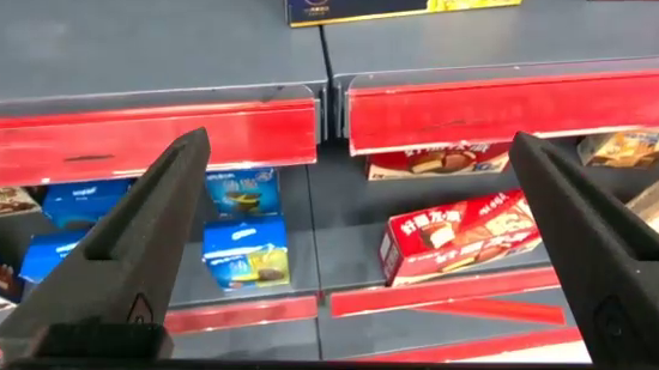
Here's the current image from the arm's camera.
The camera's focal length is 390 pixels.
- If a marble started at the red strip and rolled straight toward the left edge of the photo, would it cross the photo's centre line?
- yes
- Would the NumPy slice img[:, :img.shape[1] // 2] include the red strip?
- no
